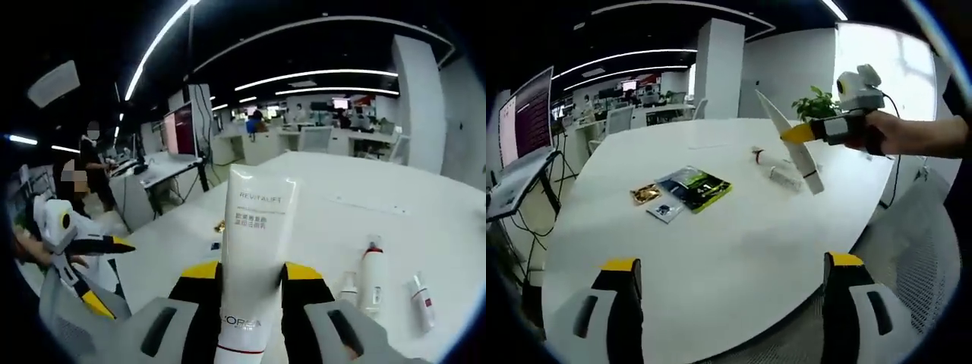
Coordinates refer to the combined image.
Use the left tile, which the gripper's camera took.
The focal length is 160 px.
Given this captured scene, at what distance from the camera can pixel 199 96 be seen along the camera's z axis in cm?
408.3

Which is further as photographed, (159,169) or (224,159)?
(224,159)

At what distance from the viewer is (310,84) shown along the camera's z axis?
486.9 cm

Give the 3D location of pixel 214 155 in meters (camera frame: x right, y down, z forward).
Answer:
(-0.951, -0.850, 3.863)

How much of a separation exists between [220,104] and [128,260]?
238.11 inches

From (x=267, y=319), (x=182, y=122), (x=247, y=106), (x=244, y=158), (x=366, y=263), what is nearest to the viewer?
(x=267, y=319)

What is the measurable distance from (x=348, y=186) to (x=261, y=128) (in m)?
2.631

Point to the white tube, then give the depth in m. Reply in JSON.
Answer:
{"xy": [253, 250], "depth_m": 0.099}

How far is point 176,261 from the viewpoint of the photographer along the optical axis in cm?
30.8

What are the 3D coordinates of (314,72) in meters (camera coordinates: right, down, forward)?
(1.870, -3.553, 3.617)

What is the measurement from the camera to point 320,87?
4809mm

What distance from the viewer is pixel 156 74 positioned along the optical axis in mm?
483

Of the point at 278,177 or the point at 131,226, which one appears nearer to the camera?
the point at 278,177

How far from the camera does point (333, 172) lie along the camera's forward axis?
2.201 feet

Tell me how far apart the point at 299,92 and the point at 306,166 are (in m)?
5.772

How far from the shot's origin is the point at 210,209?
1.690ft

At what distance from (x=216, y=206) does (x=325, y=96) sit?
6.394 m

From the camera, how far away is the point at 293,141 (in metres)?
2.663
